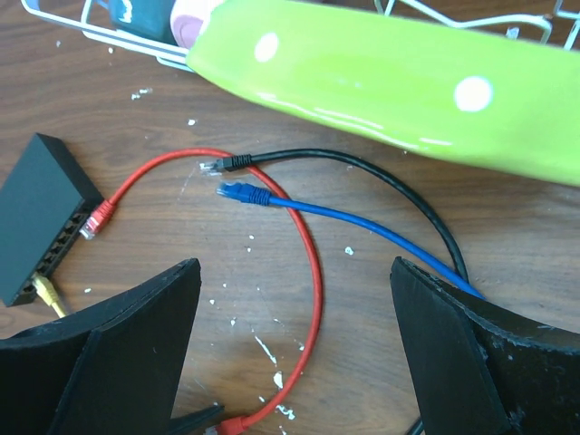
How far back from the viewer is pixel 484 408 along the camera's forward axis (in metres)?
0.075

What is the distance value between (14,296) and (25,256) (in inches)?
1.81

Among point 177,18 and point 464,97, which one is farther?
point 177,18

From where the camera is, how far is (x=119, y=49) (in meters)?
0.356

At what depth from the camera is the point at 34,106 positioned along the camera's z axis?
40.2 centimetres

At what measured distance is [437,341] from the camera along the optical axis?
0.100 m

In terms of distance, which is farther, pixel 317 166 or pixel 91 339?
pixel 317 166

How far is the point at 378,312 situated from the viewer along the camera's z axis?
25.4 centimetres

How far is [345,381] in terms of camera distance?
26.1 cm

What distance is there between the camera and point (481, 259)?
0.758 ft

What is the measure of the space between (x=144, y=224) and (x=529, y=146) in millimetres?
328

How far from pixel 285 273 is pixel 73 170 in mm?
247

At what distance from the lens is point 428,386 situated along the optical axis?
0.108 metres

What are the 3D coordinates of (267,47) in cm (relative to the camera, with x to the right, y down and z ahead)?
(-0.7, -4.2, 8.6)

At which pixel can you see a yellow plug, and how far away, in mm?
[45, 292], 363 mm

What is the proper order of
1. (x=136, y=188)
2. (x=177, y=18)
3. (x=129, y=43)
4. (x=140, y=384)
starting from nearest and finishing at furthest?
(x=140, y=384) → (x=177, y=18) → (x=129, y=43) → (x=136, y=188)

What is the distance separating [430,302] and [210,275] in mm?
233

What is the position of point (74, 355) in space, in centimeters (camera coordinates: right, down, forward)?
(-4.2, 2.5, 6.7)
